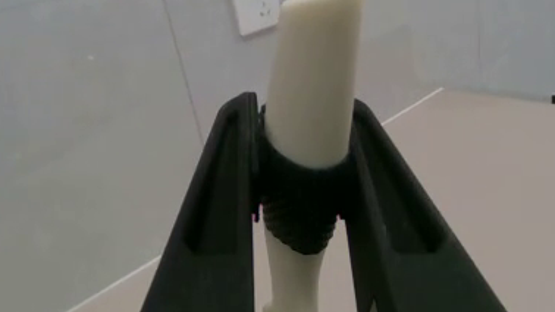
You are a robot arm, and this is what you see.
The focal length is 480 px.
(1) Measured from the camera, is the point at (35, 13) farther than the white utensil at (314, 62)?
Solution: Yes.
